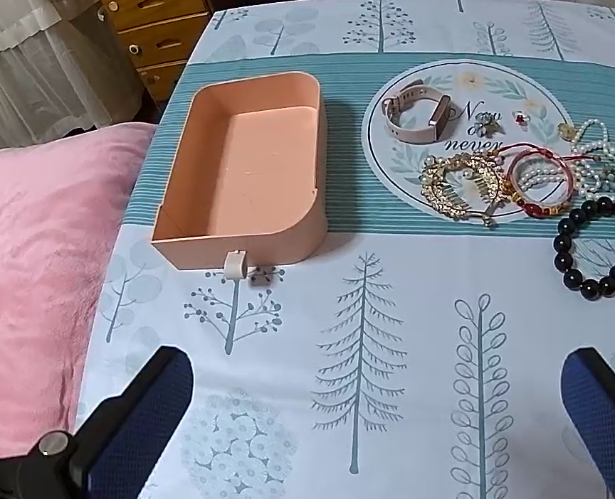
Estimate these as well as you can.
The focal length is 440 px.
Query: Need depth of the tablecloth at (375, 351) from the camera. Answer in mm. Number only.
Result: 301
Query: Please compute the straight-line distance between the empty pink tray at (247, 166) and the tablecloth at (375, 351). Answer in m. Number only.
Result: 0.208
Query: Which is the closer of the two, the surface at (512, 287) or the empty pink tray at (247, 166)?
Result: surface at (512, 287)
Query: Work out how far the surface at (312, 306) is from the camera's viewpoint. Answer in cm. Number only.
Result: 32.7
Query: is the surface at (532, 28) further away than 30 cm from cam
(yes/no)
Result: Yes.
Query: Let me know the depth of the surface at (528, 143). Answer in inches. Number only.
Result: 13.2
